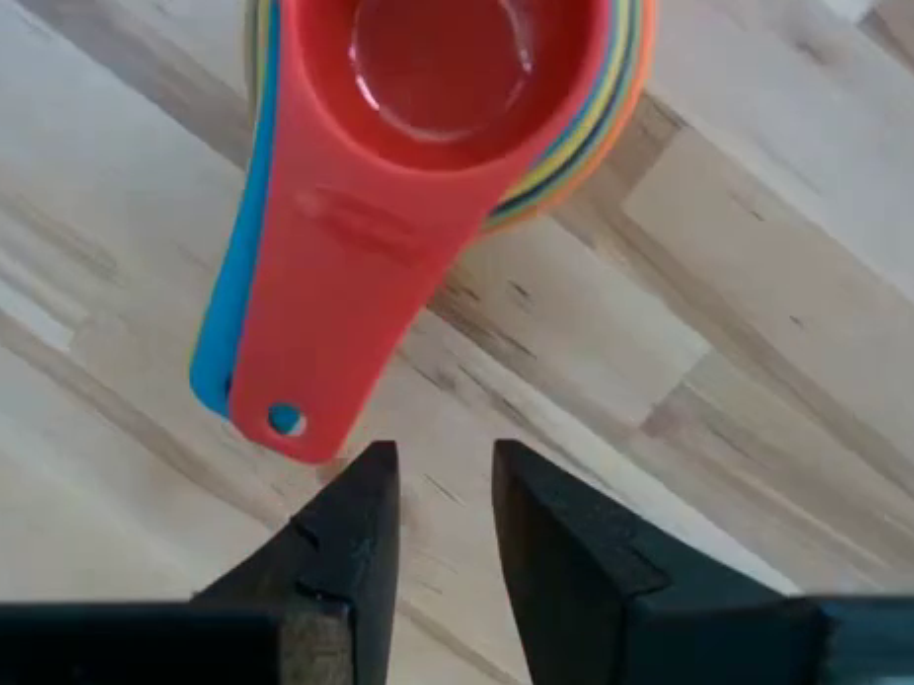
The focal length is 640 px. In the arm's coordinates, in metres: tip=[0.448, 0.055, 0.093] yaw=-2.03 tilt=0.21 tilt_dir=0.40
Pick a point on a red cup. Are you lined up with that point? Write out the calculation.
Red cup: at (439, 62)
Where the gripper would land: (475, 349)
Gap right in the image ≈ -0.006 m
Gap up in the image ≈ 0.072 m
Image right, in the arm's axes = (cos(yaw), sin(yaw)) = (cos(-2.03), sin(-2.03)) = (-0.443, -0.896)
Image up, in the arm's axes = (-sin(yaw), cos(yaw)) = (0.896, -0.443)
Move = gap right · image right + gap up · image up = -0.006 · (-0.443, -0.896) + 0.072 · (0.896, -0.443) = (0.067, -0.027) m
New position = tip + move = (0.448, 0.055) + (0.067, -0.027) = (0.515, 0.028) m
Length of the move = √(0.067² + (-0.027)²) = 0.072 m
Lined up (within 0.02 m)? 0.072 ≥ 0.02, so no
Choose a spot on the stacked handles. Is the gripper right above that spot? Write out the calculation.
Stacked handles: at (330, 297)
Where the gripper would land: (475, 349)
Gap right in the image ≈ -0.028 m
Gap up in the image ≈ 0.025 m
Image right, in the arm's axes = (cos(yaw), sin(yaw)) = (cos(-2.03), sin(-2.03)) = (-0.443, -0.896)
Image up, in the arm's axes = (-sin(yaw), cos(yaw)) = (0.896, -0.443)
Move = gap right · image right + gap up · image up = -0.028 · (-0.443, -0.896) + 0.025 · (0.896, -0.443) = (0.035, 0.014) m
New position = tip + move = (0.448, 0.055) + (0.035, 0.014) = (0.483, 0.069) m
Length of the move = √(0.035² + 0.014²) = 0.038 m
Lined up (within 0.02 m)? 0.038 ≥ 0.02, so no
